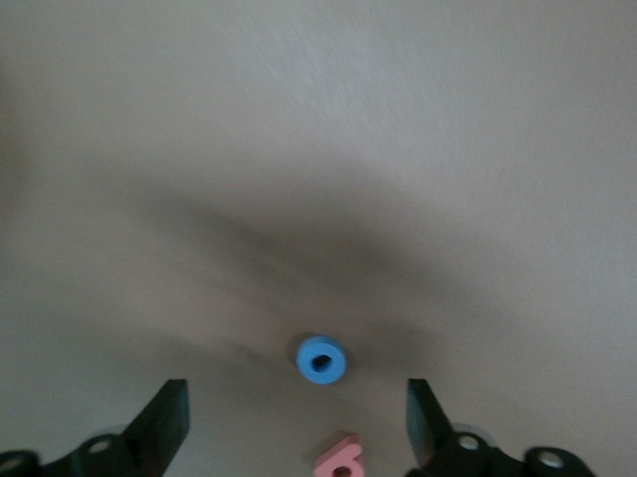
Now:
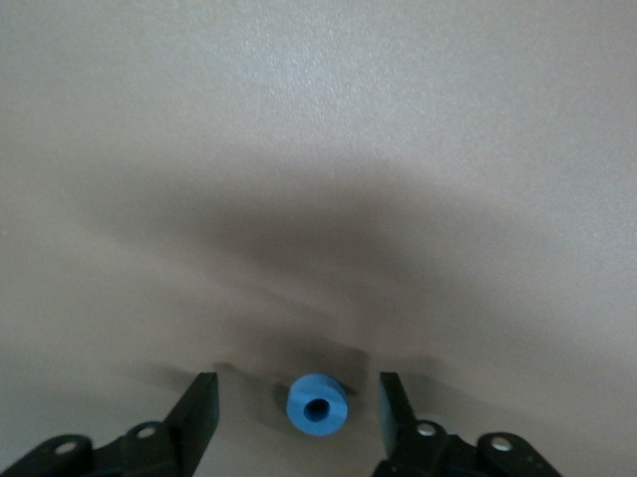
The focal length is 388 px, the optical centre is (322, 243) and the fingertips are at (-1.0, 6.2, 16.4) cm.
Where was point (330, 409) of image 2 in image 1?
[332, 363]
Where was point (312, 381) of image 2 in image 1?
[316, 341]
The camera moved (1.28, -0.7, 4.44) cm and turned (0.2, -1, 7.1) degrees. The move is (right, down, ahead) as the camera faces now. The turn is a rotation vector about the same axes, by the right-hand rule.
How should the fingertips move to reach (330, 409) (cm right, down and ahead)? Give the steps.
Match in image 1: (332, 363)
Lens distortion: small
Corrected for the turn = (332, 363) rotated by (-0.2, 1, -7.1) degrees = (354, 362)
Disparity in y = 362 − 409 = -47 px
Pixels from centre = 362 − 243 = 119 px
Depth = (focal length × move down − pixels from centre × move ahead) / disparity = (388 × (-0.7) − 119 × 4.44) / (-47) = (-271.6 − 528.36) / (-47) = -799.96 / (-47) = 17.0 cm
Right of the camera = (x − centre x) × depth / focal length = (330 − 322) × 17.0 / 388 = 0.4 cm
Down from the camera = (y − centre y) × depth / focal length = (409 − 243) × 17.0 / 388 = 7.3 cm
Offset = (right, down, depth) − fingertips = (0.4, 7.3, 17.0) − (-1.0, 6.2, 16.4) = (1.4, 1.1, 0.6) cm
If I closed now, would that point be between the fingertips? maybe
